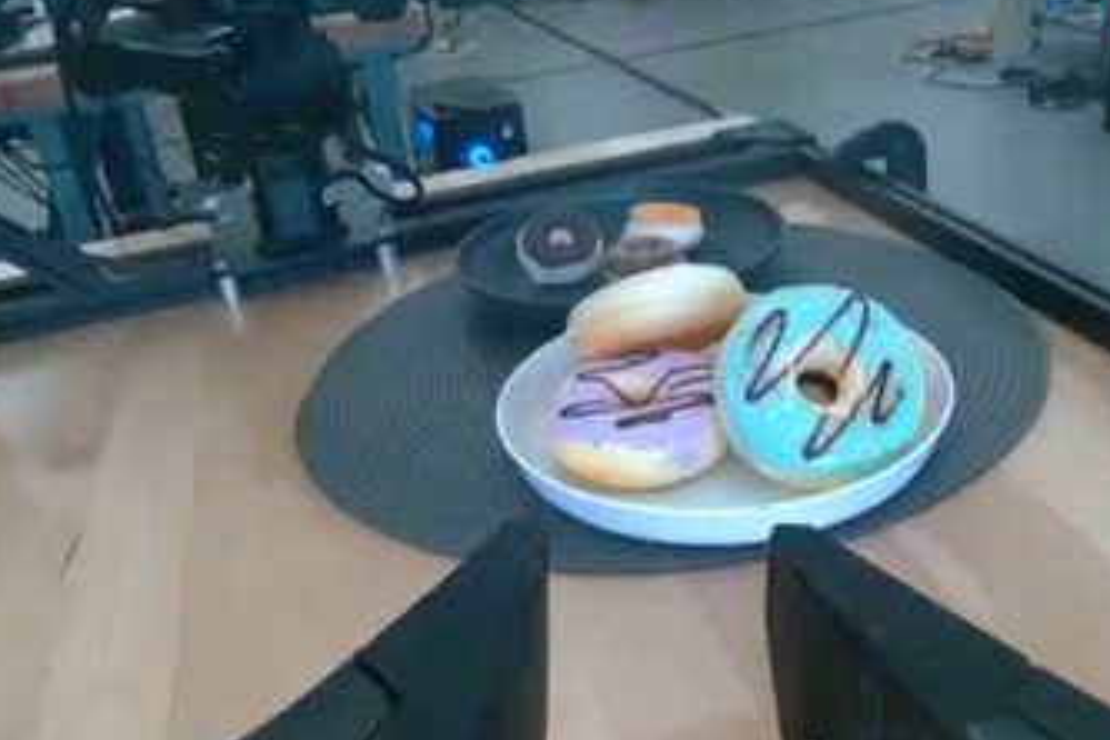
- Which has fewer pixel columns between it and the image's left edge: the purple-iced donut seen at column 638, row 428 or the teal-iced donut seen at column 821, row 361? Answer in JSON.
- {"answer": "the purple-iced donut"}
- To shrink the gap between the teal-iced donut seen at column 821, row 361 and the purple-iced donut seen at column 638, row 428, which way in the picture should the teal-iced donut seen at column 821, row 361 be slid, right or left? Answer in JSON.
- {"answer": "left"}
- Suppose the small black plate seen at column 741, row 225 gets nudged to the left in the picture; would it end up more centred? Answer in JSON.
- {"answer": "yes"}
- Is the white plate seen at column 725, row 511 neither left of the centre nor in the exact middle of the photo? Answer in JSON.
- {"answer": "yes"}
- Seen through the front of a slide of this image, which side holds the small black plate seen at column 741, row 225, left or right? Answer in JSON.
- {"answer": "right"}
